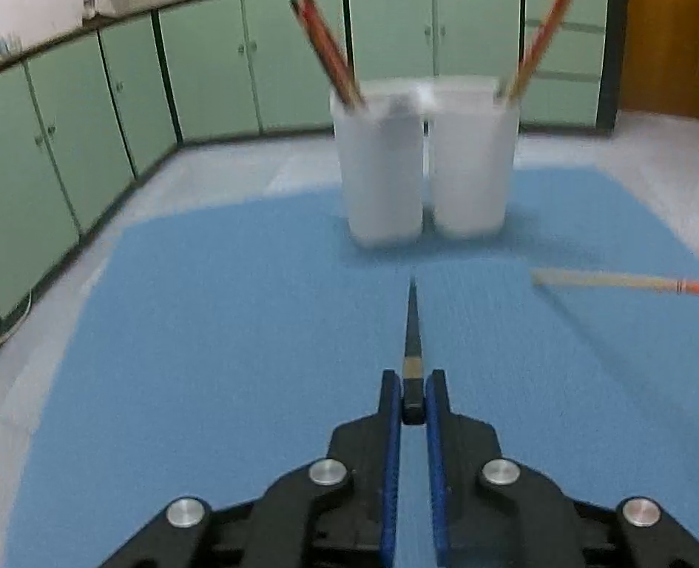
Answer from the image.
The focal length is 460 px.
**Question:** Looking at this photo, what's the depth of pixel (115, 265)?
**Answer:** Pixel (115, 265) has a depth from the camera of 0.426 metres.

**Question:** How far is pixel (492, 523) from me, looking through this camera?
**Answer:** The z-distance from the camera to pixel (492, 523) is 0.065 metres.

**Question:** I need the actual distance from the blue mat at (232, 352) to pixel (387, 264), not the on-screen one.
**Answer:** The estimated distance from pixel (387, 264) to the blue mat at (232, 352) is 0.143 metres.

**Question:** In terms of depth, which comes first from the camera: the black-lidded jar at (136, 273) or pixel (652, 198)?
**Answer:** I'd need a view that shows the black-lidded jar, and this one doesn't.

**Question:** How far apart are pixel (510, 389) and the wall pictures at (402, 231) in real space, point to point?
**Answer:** I don't see the wall pictures anywhere in the frame.

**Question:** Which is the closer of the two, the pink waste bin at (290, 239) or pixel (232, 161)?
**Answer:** I don't see the pink waste bin anywhere in the frame.

